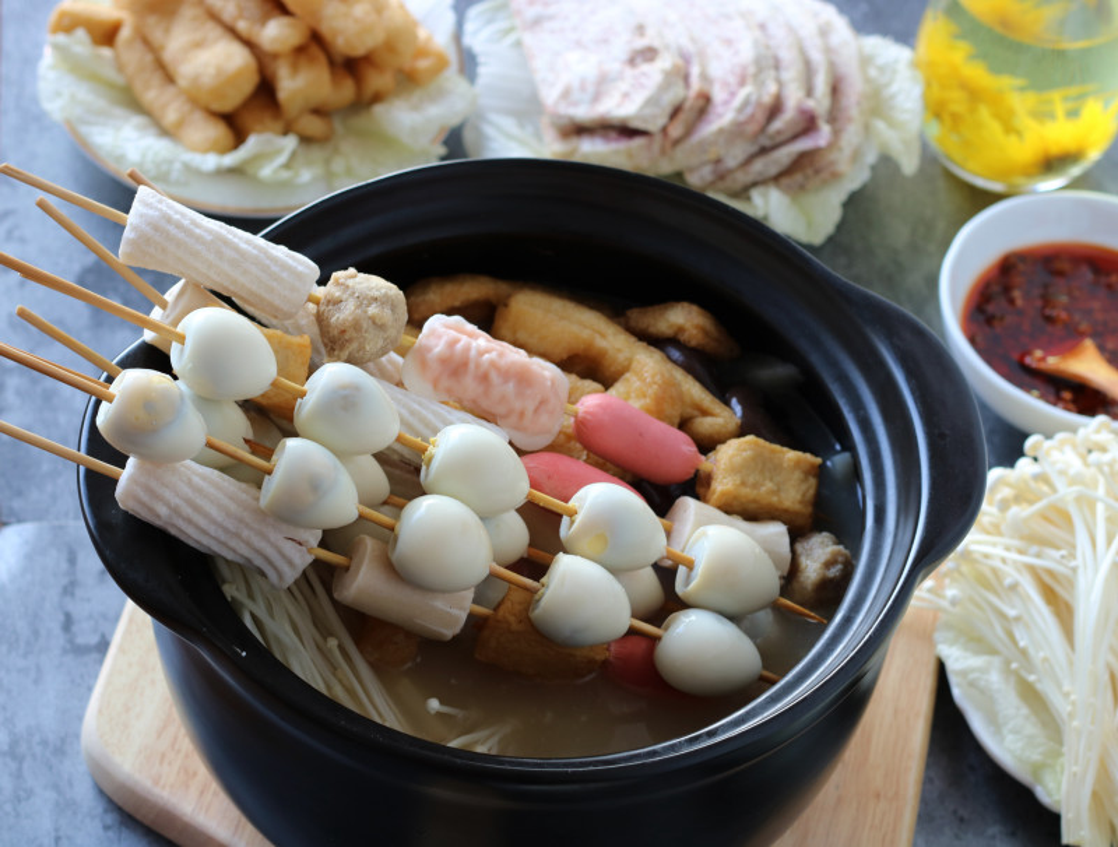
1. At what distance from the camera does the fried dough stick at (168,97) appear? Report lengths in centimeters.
68
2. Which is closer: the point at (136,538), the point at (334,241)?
point at (136,538)
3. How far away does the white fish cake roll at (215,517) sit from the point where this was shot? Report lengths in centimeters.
42
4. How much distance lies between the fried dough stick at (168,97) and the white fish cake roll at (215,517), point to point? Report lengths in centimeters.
32
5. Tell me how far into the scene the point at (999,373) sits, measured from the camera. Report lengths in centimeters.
63
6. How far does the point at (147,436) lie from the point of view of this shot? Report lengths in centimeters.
39
